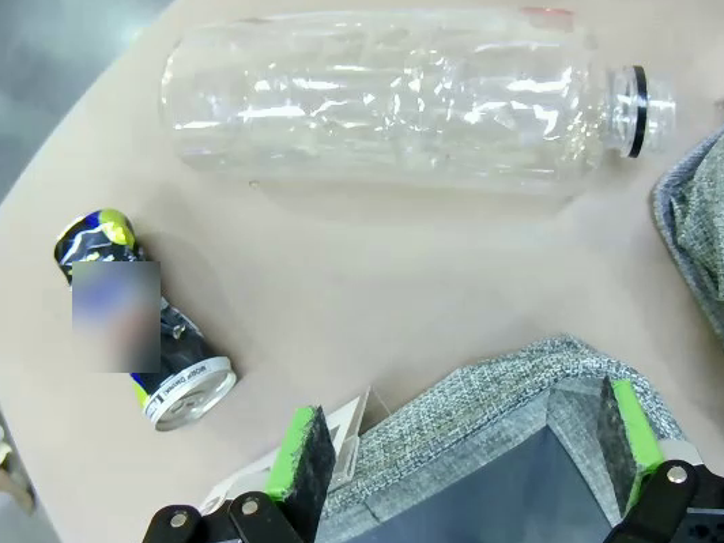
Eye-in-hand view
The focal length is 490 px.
* **depth of the surface at (x=457, y=64):** 18 centimeters
* **viewer distance to the dark can @ (x=142, y=330):** 24 centimeters
* **far object the surface at (x=579, y=67) vs the surface at (x=701, y=496):** the surface at (x=579, y=67)
* **measured distance the surface at (x=701, y=496) to the dark can @ (x=142, y=330):** 25 centimeters
* **the surface at (x=295, y=202) depth value:** 27 centimeters
